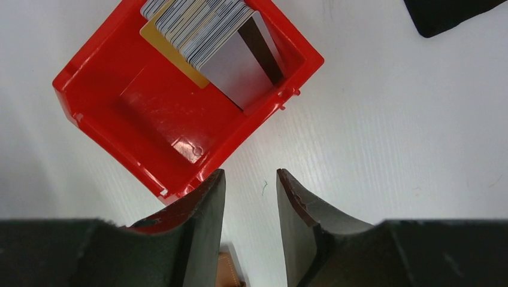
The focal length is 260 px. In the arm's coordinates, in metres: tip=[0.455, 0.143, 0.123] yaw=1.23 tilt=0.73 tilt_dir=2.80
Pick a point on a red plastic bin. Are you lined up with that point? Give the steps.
Red plastic bin: pixel (170, 127)
Spot straight below the gripper: (251, 143)
Gap right in the picture: about -0.079 m
Gap up in the picture: about 0.017 m
Picture right, in the arm's axes = (cos(yaw), sin(yaw)) = (cos(1.23), sin(1.23)) = (0.334, 0.942)
Picture up, in the arm's axes = (-sin(yaw), cos(yaw)) = (-0.942, 0.334)
Move = gap right * picture right + gap up * picture up = -0.079 * (0.334, 0.942) + 0.017 * (-0.942, 0.334) = (-0.042, -0.069) m
New position = tip + move = (0.455, 0.143) + (-0.042, -0.069) = (0.413, 0.074) m
Distance to move = sqrt((-0.042)^2 + (-0.069)^2) = 0.081 m
Lined up (within 0.02 m)? 0.081 >= 0.02, so no
